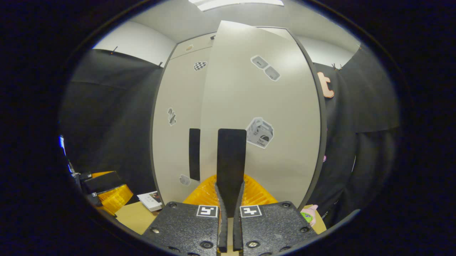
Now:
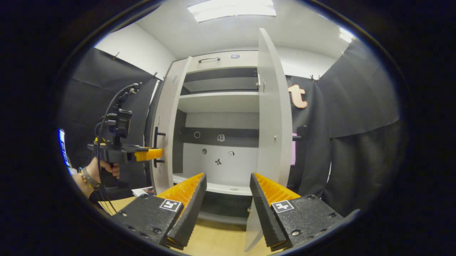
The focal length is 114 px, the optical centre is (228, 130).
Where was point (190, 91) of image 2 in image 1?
hidden
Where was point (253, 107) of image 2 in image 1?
hidden
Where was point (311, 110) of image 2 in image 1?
[338, 100]
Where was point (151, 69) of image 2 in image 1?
[156, 60]
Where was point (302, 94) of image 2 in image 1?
[327, 83]
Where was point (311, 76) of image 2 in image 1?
[333, 65]
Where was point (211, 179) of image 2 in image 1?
hidden
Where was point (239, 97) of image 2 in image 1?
hidden
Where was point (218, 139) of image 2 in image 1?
hidden
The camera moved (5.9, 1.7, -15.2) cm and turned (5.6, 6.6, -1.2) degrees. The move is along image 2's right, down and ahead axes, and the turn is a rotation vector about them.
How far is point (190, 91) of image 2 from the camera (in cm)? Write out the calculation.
Same point in image 1: hidden, so can't triangulate
Depth by eye ≈ 76.1 cm
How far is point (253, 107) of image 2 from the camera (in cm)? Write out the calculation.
Same point in image 1: hidden, so can't triangulate
Depth by eye ≈ 59.6 cm
